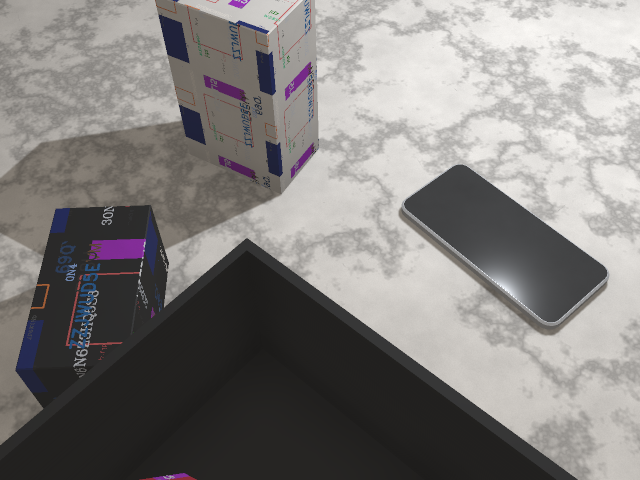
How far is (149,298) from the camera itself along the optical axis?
50.0cm

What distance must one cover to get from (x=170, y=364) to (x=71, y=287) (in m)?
0.095

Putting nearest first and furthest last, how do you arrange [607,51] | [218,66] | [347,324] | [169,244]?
1. [347,324]
2. [218,66]
3. [169,244]
4. [607,51]

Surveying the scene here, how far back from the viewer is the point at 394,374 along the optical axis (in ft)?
1.289

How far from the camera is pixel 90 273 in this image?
1.570 feet

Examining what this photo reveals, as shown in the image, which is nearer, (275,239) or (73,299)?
(73,299)

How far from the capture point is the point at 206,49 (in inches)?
20.83

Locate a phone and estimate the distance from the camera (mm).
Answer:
[506,245], 566 mm

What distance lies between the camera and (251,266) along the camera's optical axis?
1.437 ft

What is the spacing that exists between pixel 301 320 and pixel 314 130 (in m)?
0.232

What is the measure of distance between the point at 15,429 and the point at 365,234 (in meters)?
0.292

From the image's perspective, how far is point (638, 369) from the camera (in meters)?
0.507

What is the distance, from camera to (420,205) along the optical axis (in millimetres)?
592

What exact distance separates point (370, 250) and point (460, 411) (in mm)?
226

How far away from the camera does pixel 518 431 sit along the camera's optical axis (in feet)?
1.579

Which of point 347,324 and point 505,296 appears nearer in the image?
point 347,324

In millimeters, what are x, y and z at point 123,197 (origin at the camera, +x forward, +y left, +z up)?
(615, 166, 36)

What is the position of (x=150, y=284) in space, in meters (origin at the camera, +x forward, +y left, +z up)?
(0.505, 0.118, -0.031)
